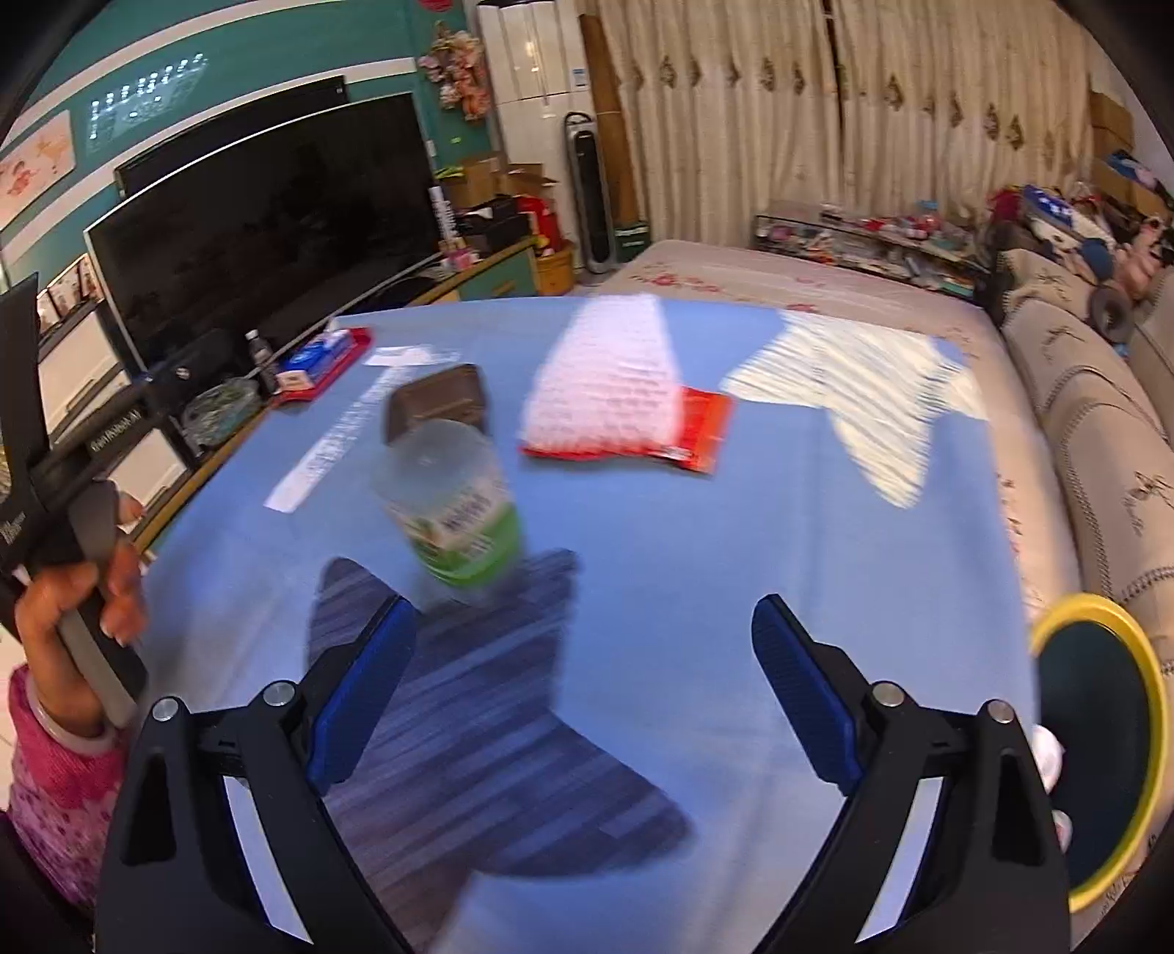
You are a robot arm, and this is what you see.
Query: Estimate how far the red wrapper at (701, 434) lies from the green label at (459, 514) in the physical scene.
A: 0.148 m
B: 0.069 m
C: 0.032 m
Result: A
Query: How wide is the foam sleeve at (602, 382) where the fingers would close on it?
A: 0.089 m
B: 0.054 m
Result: A
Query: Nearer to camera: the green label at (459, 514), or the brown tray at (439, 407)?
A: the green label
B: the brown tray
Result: A
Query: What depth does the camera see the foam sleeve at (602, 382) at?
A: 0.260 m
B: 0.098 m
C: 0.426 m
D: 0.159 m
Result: A
